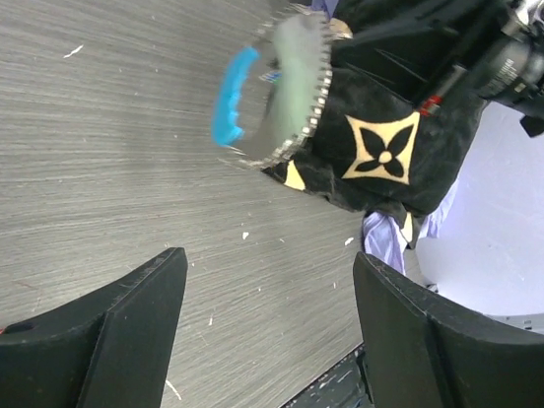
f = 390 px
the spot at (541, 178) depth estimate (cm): 74
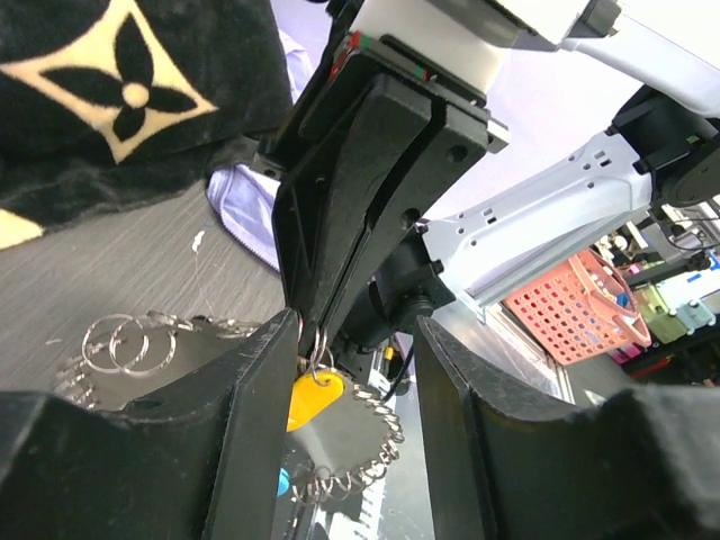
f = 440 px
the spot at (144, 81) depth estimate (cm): 35
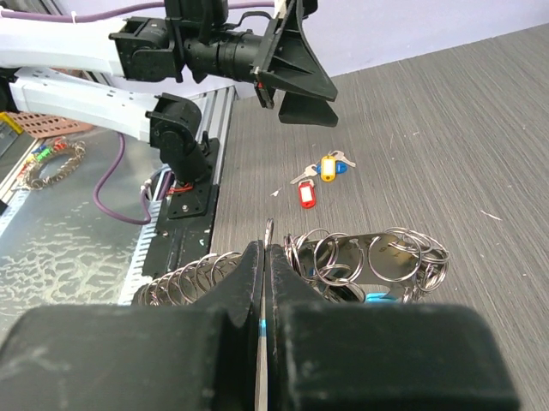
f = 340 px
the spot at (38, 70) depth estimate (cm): 48
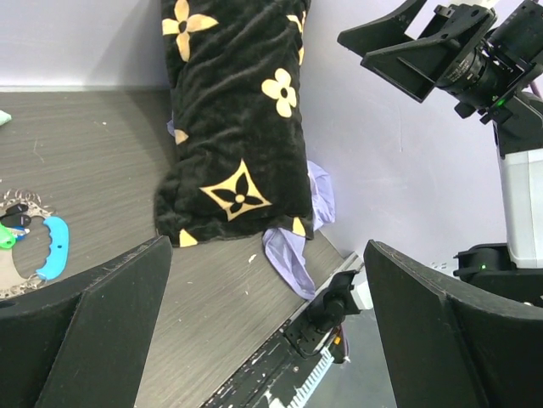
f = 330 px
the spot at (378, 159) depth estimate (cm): 88
